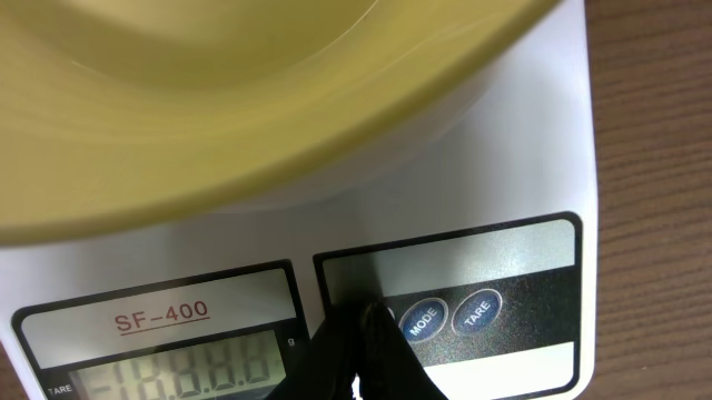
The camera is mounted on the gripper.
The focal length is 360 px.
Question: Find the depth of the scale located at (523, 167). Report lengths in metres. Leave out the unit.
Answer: 0.084

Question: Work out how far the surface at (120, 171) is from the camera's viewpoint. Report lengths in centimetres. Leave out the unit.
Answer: 7.5

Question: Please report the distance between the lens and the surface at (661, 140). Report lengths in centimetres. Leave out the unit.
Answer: 10.1

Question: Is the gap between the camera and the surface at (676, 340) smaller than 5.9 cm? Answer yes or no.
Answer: No

